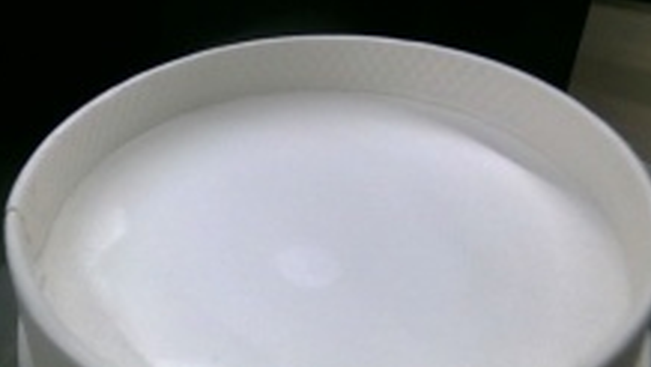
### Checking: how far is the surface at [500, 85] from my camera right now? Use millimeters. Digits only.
99

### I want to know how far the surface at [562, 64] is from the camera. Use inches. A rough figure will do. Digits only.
54

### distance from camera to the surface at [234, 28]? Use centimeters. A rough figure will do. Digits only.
108

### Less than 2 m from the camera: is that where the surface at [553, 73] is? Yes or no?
Yes

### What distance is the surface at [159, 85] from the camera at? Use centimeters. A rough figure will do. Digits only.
10

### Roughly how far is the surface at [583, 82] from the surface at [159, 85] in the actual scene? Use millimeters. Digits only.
1766

